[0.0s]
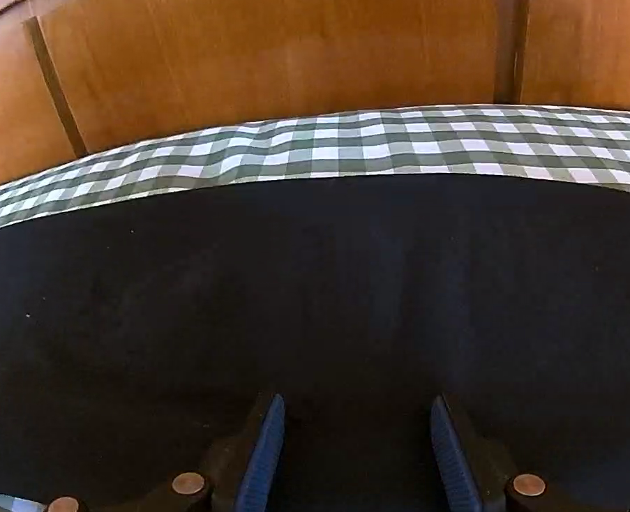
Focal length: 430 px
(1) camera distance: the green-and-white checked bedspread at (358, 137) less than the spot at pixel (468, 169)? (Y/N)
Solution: N.
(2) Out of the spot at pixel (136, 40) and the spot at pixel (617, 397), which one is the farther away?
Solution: The spot at pixel (136, 40).
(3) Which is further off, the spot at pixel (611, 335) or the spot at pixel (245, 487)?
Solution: The spot at pixel (611, 335).
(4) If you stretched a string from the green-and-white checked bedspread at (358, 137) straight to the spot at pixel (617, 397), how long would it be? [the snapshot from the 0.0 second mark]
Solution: 19.4 centimeters.
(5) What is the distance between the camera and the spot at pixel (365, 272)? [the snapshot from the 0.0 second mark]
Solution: 15.3 centimeters.
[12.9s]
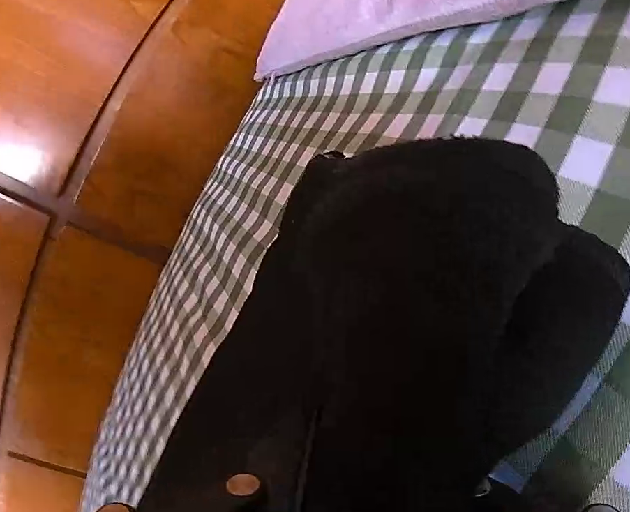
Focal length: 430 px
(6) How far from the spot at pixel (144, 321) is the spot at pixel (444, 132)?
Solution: 37.2 centimeters.
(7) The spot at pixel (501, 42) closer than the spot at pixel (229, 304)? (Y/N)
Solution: Y.
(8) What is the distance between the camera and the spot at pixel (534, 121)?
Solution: 12.5 centimeters.
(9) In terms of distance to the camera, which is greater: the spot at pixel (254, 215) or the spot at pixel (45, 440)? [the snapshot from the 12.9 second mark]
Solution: The spot at pixel (45, 440).
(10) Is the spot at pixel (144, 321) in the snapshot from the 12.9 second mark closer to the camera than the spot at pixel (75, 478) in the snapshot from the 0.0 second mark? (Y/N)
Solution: N.
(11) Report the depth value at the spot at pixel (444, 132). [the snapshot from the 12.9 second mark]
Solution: 16.0 centimeters.
